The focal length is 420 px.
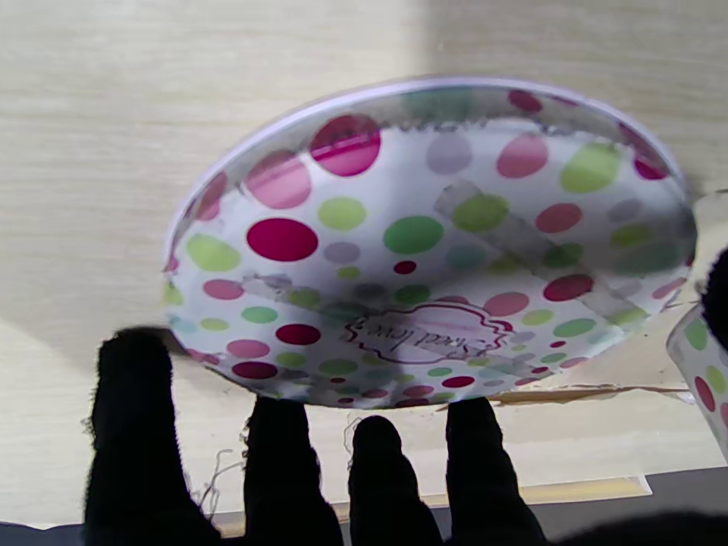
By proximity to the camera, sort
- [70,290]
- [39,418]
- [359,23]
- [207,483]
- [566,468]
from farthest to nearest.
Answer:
1. [566,468]
2. [207,483]
3. [39,418]
4. [70,290]
5. [359,23]

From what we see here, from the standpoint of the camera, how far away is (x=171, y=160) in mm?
80

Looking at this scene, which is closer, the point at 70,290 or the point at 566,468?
the point at 70,290

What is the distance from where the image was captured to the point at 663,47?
6.5 centimetres

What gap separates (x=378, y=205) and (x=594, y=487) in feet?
1.754

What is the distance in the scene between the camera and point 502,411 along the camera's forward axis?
22.1cm

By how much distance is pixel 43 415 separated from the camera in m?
0.186

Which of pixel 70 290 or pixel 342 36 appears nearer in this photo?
pixel 342 36

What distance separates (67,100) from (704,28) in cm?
10.3

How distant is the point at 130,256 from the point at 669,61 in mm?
118

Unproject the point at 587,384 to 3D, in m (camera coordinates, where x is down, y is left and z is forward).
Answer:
(0.054, -0.108, 0.194)

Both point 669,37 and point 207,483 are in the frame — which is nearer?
point 669,37

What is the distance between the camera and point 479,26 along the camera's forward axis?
61 millimetres

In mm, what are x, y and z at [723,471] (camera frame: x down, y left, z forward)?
(234, -424, 461)

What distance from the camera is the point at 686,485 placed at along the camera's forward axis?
17.90 inches

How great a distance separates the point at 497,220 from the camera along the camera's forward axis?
0.065 meters

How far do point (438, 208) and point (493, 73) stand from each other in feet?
0.084

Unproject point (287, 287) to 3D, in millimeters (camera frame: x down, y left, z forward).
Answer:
(3, 14, 76)

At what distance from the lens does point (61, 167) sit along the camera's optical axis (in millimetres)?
80

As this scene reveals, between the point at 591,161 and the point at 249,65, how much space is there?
5.4cm

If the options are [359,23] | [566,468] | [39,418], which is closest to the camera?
[359,23]

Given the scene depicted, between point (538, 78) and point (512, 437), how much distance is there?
25.9 centimetres

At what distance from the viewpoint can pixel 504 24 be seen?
61 mm
